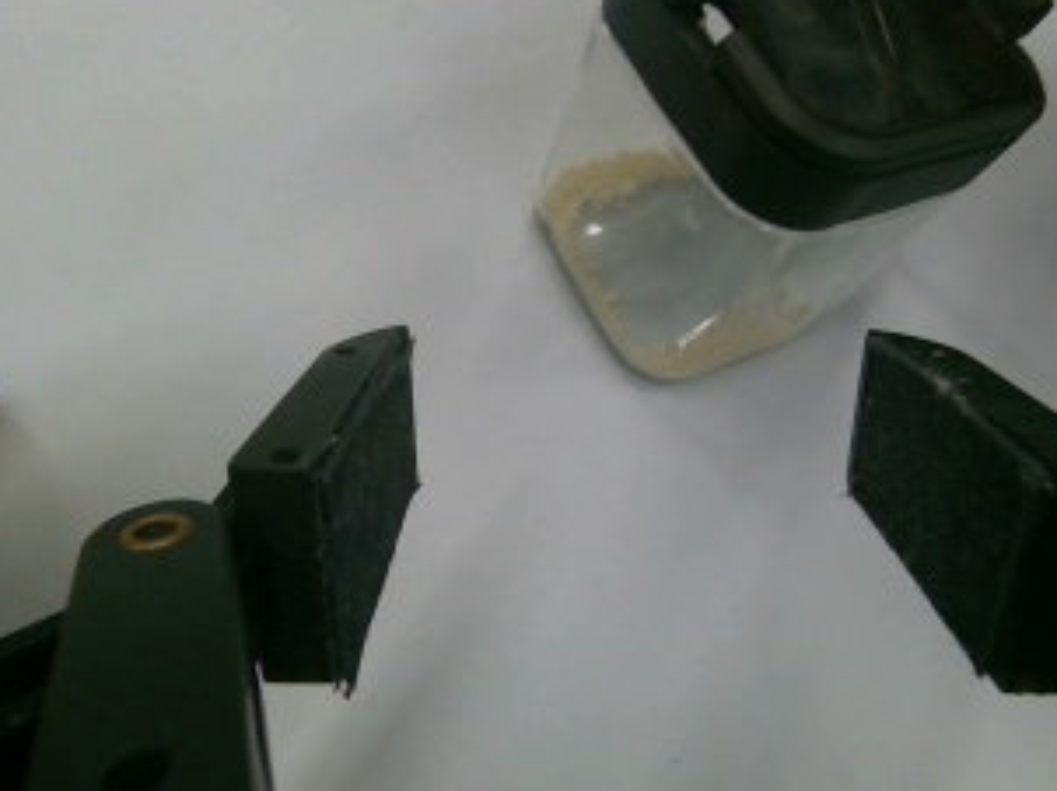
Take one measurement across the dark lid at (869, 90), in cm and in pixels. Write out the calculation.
True span ≈ 7.7 cm
Opposite edges: (649, 90), (1041, 90)
Span in the image = 1041 - 649 = 392 px
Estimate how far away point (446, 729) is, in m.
0.149
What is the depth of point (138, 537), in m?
0.070
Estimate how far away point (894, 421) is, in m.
0.096
